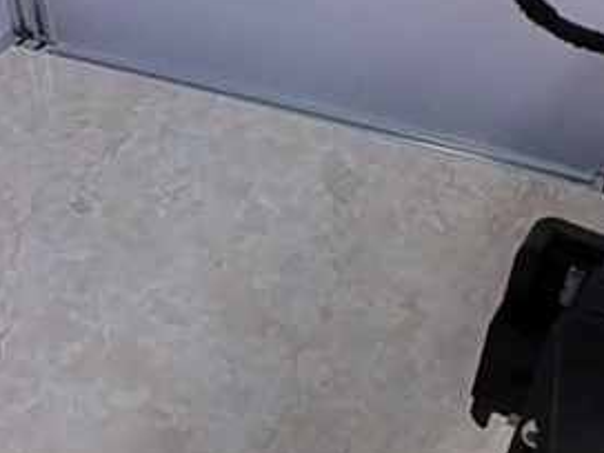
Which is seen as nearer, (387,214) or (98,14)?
(387,214)

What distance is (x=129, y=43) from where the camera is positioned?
82.5cm

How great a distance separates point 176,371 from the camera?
49.0 centimetres

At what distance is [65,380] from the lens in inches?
19.05

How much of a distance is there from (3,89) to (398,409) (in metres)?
0.51

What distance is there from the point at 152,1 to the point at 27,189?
26.3 centimetres

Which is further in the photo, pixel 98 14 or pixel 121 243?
pixel 98 14

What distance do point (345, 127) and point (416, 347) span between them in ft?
0.80

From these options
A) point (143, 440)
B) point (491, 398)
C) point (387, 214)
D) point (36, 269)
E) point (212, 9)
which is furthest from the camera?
point (212, 9)

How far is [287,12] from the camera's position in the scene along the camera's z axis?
28.24 inches

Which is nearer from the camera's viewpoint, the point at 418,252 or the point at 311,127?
the point at 418,252

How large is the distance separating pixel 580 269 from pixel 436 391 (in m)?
0.33

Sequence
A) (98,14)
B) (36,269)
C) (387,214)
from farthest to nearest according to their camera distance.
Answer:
(98,14) → (387,214) → (36,269)

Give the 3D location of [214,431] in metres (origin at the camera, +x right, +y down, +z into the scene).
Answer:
(-0.053, 0.122, 0.456)

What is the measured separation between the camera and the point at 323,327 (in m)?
0.51

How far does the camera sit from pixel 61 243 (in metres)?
0.58

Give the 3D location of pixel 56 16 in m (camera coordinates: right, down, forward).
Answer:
(-0.284, -0.234, 0.847)

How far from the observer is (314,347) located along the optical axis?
1.647 ft

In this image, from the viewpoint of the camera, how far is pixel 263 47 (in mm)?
757

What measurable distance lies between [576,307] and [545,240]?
0.072 feet

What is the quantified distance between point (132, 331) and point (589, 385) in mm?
417

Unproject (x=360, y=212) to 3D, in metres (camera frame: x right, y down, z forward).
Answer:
(0.045, -0.011, 0.596)

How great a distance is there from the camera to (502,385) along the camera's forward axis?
17.5cm
